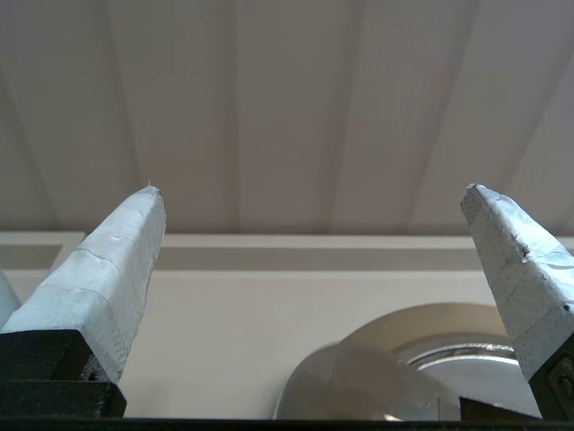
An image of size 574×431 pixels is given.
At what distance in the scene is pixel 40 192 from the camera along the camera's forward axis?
0.331 meters

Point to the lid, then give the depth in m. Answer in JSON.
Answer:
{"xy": [370, 383], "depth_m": 0.265}

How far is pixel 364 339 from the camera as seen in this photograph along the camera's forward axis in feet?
0.958

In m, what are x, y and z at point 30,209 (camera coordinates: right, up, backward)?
(-0.228, 0.005, -0.340)

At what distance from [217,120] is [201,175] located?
5.2cm

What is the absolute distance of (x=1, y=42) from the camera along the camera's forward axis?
265 millimetres

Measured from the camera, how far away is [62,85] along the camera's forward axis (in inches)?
11.15

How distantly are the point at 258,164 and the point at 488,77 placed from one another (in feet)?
0.624

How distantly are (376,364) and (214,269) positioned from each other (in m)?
0.164

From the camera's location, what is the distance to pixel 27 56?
0.889 ft

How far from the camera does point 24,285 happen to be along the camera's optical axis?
32.7 cm

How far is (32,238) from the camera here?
0.334m

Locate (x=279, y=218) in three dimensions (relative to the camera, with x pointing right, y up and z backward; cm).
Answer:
(-0.7, -0.3, -36.4)

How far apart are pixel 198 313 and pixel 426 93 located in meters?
0.251

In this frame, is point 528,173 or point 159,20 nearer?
point 159,20

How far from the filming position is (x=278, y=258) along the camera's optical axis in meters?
0.356

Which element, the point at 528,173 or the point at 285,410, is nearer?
the point at 285,410
